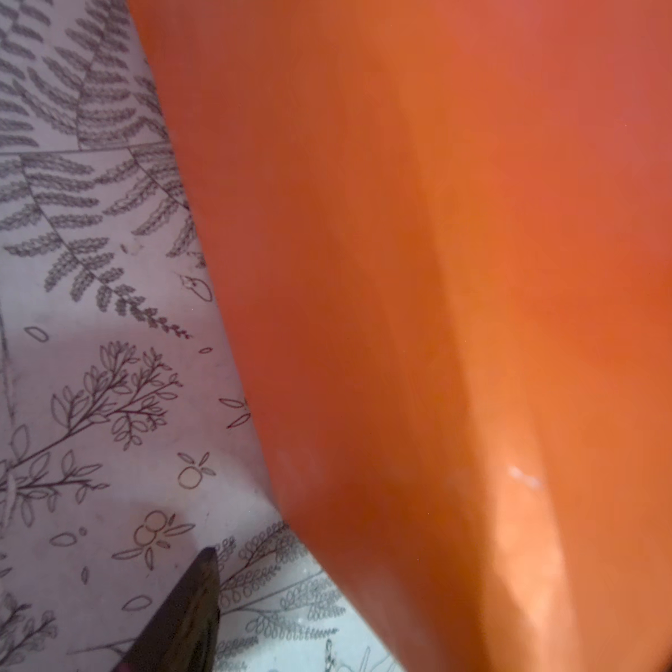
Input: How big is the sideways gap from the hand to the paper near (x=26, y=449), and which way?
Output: left 6.6 centimeters
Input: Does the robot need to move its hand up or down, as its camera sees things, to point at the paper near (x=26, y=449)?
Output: up
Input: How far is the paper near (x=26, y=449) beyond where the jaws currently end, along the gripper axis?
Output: around 0.9 centimeters
